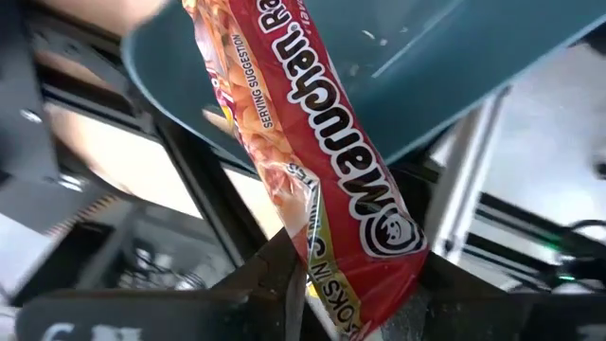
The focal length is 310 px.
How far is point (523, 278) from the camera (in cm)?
35.6
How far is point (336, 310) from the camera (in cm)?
7.0
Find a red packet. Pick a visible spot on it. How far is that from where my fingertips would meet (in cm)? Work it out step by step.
Where the fingertips would meet: at (334, 227), depth ≈ 11.0 cm
Red packet: at (312, 170), depth ≈ 7.5 cm
Forward = object depth − fingertip depth = 7.5 − 11.0 = -3.5 cm
Right of the fingertips ≈ -0.8 cm
Down from the fingertips ≈ -2.0 cm
Straight-line distance = √(forward² + right² + down²) = √((-3.5)² + (-0.8)² + (-2.0)²) = 4.1 cm
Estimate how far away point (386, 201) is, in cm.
7.2
